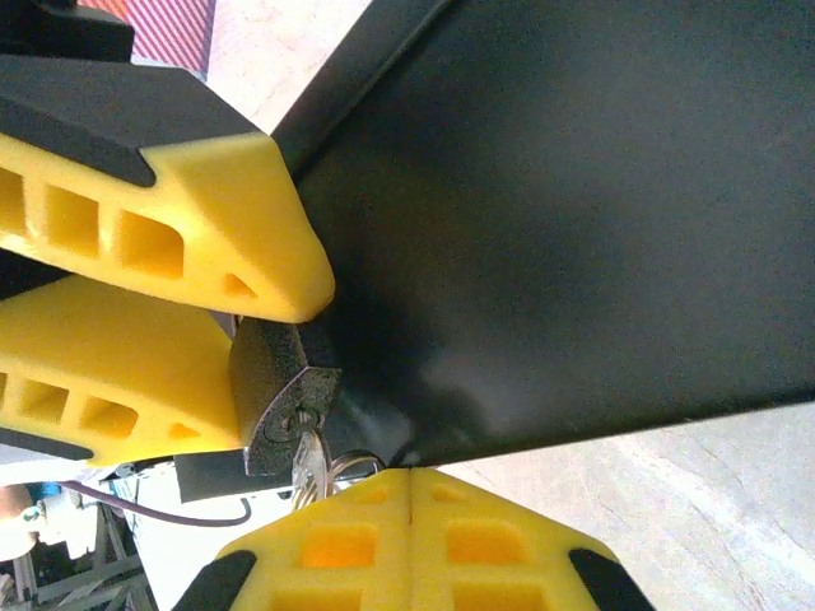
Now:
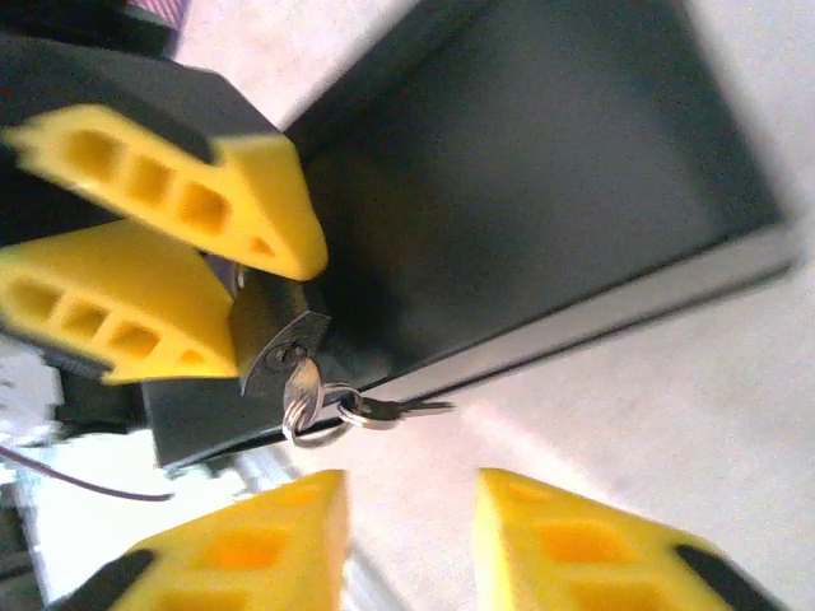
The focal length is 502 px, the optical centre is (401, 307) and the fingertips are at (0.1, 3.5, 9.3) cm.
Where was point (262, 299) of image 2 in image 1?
[257, 352]
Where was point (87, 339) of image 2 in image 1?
[55, 422]
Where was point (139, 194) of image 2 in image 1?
[66, 238]
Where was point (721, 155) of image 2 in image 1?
out of view
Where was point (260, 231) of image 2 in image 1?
[231, 265]
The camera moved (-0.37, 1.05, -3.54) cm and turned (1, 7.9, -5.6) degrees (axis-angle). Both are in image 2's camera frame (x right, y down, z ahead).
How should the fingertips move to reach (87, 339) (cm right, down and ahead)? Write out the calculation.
Same point in image 1: (55, 422)
Lens distortion: small
Without the rotation = (55, 422) rotated by (-1, -7.9, 5.6) degrees = (-72, 403)
Disparity in x = -72 - 87 = -159 px
Pixels from centre = -72 - 401 = -473 px
Depth = (focal length * move right - pixels from centre * move ahead) / disparity = (502 * (-0.37) - (-473) * (-3.54)) / (-159) = (-185.74 - 1674.42) / (-159) = -1860.16 / (-159) = 11.7 cm
Right of the camera = (x - centre x) * depth / focal length = (87 - 401) * 11.7 / 502 = -7.3 cm
Down from the camera = (y - centre y) * depth / focal length = (339 - 307) * 11.7 / 502 = 0.7 cm
Offset = (right, down, depth) - fingertips = (-7.3, 0.7, 11.7) - (0.1, 3.5, 9.3) = (-7.4, -2.8, 2.4) cm
Between the fingers? no
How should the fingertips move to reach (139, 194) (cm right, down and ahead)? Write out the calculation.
Same point in image 1: (66, 238)
Lens distortion: small
Without the rotation = (66, 238) rotated by (-1, -7.9, 5.6) degrees = (-34, 200)
Disparity in x = -34 - 139 = -173 px
Pixels from centre = -34 - 401 = -435 px
Depth = (focal length * move right - pixels from centre * move ahead) / disparity = (502 * (-0.37) - (-435) * (-3.54)) / (-173) = (-185.74 - 1539.9) / (-173) = -1725.64 / (-173) = 10.0 cm
Right of the camera = (x - centre x) * depth / focal length = (139 - 401) * 10.0 / 502 = -5.2 cm
Down from the camera = (y - centre y) * depth / focal length = (194 - 307) * 10.0 / 502 = -2.3 cm
Offset = (right, down, depth) - fingertips = (-5.2, -2.3, 10.0) - (0.1, 3.5, 9.3) = (-5.3, -5.8, 0.7) cm
Between the fingers? no
